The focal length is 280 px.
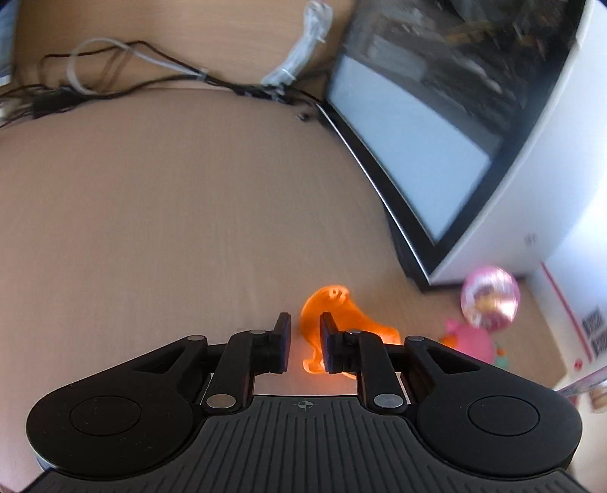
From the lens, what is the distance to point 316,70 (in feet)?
1.378

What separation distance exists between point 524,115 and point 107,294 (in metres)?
0.297

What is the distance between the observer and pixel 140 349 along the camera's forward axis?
14.2cm

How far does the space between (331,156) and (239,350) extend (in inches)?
12.81

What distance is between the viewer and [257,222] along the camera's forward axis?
0.243 m

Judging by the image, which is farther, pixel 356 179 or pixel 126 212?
pixel 356 179

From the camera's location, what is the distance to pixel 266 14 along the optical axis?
1.092 feet

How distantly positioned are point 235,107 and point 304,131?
128 millimetres

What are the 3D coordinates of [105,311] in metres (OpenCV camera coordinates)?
(-0.133, 0.041, 0.149)

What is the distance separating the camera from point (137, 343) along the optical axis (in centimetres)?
14.4

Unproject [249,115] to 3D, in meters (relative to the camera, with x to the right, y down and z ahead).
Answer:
(-0.090, -0.211, 0.400)

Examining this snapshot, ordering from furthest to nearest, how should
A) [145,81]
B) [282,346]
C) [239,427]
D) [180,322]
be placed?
[145,81] > [180,322] > [282,346] > [239,427]

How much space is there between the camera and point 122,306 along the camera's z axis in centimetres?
15.6

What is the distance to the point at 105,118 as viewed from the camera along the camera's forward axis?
31.0cm

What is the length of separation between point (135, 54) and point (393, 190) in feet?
1.507

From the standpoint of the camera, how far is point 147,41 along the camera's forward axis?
1.010 feet

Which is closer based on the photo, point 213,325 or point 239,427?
point 239,427

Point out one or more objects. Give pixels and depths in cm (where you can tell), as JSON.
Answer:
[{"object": "monitor", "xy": [417, 152], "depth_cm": 22.5}, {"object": "pink toy", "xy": [469, 339], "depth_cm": 18.6}, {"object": "pink ball", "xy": [489, 298]}]
